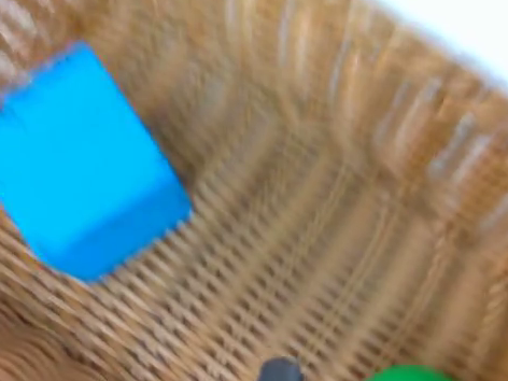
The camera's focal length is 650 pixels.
- Is the blue cube at pixel (75, 163) more than 10 cm in width?
- no
- Let me know the depth of the blue cube at pixel (75, 163).
- 21 cm
